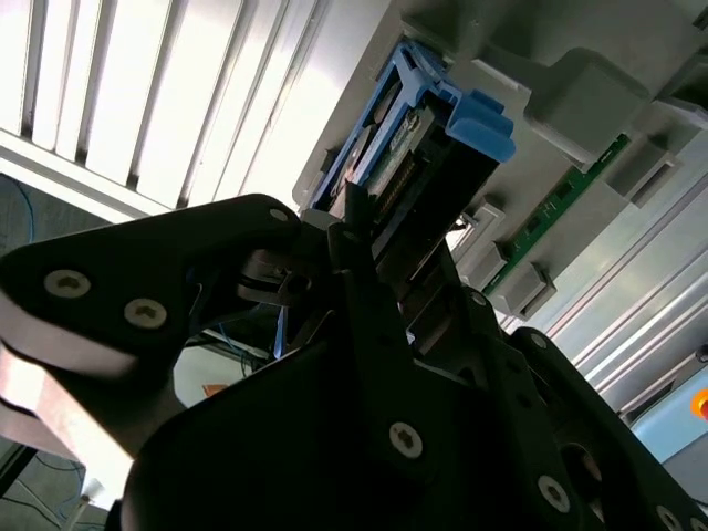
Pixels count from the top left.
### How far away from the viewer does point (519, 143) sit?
Estimated at 28.4 centimeters.

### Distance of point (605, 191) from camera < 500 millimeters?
yes

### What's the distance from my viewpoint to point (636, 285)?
Approximately 34.0 centimeters.

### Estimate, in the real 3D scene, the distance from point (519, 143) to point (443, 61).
Somewhere around 7.5 centimeters.

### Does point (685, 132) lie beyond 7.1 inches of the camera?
yes

